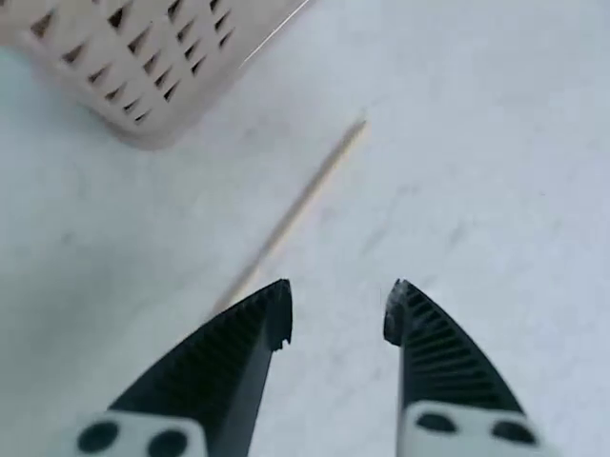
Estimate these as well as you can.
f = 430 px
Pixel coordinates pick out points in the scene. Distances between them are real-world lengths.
The straight-line distance between the spot at (296, 368) and the spot at (124, 284) is 11.3 centimeters.
The range offset of the spot at (556, 48) beyond the spot at (124, 193) is 4.0 centimeters.
The actual distance between the spot at (124, 193) and the spot at (556, 48) is close to 28.8 centimeters.
